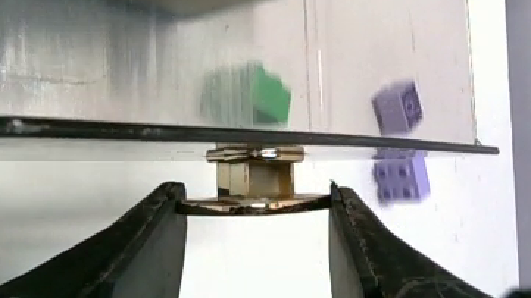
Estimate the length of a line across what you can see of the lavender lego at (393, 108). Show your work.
Actual size ≈ 1.7 cm
Edges: (375, 114), (419, 102)
Size in pixels = sqrt((419 - 375)^2 + (114 - 102)^2) = 46 px
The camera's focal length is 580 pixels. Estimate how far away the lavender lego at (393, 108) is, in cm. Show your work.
Distance = focal length * actual size / size in pixels = 580 * 1.7 / 46 = 21.4 cm
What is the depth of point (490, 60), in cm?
67.1
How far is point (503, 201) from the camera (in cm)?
66.1
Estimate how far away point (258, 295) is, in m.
0.314
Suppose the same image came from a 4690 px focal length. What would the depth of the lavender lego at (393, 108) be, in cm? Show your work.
Distance = focal length * actual size / size in pixels = 4690 * 1.7 / 46 = 173.3 cm
